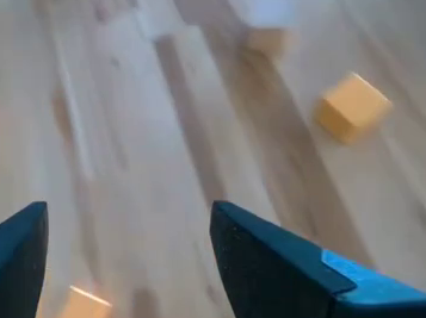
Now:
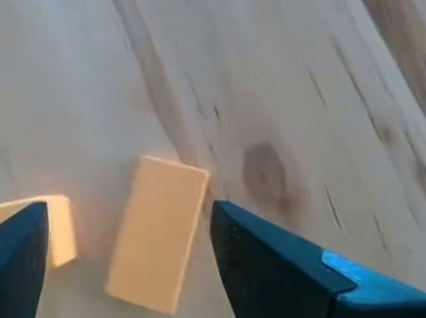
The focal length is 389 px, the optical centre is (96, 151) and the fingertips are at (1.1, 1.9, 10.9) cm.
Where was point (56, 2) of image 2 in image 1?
[42, 181]
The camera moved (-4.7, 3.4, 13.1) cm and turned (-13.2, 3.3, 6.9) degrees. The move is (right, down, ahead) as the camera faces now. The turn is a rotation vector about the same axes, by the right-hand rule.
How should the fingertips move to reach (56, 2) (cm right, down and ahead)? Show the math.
Match in image 1: (42, 181)
Lens distortion: small
Corrected for the turn = (42, 181) rotated by (13.2, -3.3, -6.9) degrees = (17, 99)
Shift in y = 99 - 2 = 97 px
Pixels from centre = 99 - 151 = -52 px
Depth = (focal length * move down - pixels from centre * move ahead) / shift = (389 * 3.4 - (-52) * 13.1) / 97 = (1322.6 - (-681.2)) / 97 = 2003.8 / 97 = 20.7 cm
Right of the camera = (x - centre x) * depth / focal length = (56 - 96) * 20.7 / 389 = -2.1 cm
Down from the camera = (y - centre y) * depth / focal length = (2 - 151) * 20.7 / 389 = -7.9 cm
Offset = (right, down, depth) - fingertips = (-2.1, -7.9, 20.7) - (1.1, 1.9, 10.9) = (-3.2, -9.8, 9.8) cm
Would closing now pinch that exact spot? no
